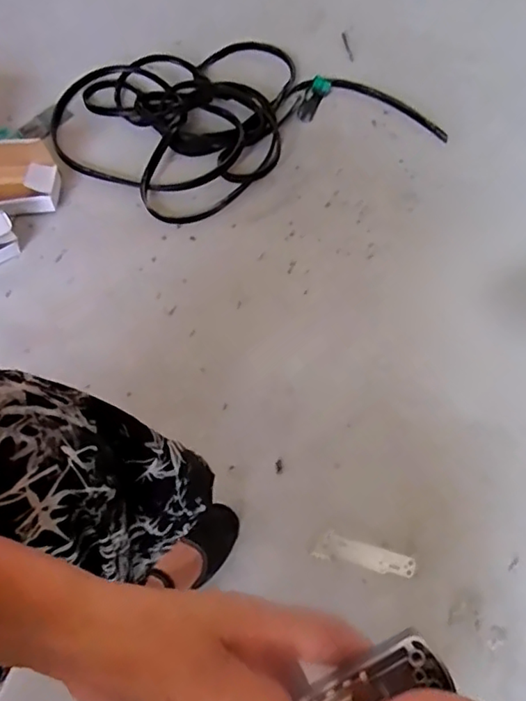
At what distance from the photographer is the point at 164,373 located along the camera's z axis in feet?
3.013

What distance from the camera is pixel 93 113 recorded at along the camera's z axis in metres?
1.260

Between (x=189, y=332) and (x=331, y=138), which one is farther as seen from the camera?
(x=331, y=138)

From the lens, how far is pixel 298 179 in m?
1.175

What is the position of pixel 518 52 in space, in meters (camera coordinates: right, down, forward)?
(0.663, -0.773, 1.449)

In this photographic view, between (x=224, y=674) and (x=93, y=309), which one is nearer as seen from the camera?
(x=224, y=674)

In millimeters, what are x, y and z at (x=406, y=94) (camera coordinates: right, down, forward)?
(359, -641, 1397)

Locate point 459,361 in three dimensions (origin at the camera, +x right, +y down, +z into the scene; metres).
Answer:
(0.333, 0.018, 0.946)

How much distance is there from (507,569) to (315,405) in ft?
1.165

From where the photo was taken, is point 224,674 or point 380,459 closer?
point 224,674

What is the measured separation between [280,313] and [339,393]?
0.179 m

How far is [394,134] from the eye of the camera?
4.214ft

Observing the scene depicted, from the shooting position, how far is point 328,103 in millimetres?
1328

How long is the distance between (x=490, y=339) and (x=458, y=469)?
0.248 metres

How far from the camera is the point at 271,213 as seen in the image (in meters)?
1.131

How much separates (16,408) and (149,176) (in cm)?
90.3

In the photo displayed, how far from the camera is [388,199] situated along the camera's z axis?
1.150 meters

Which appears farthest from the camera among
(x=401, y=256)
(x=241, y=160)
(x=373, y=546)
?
(x=241, y=160)

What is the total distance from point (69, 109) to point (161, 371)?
77.1 centimetres

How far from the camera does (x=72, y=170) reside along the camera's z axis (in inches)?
45.92

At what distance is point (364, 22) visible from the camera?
4.931 ft

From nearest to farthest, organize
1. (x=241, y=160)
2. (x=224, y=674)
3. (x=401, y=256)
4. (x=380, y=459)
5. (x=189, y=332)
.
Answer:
(x=224, y=674) < (x=380, y=459) < (x=189, y=332) < (x=401, y=256) < (x=241, y=160)

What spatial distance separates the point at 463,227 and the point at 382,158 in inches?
9.61
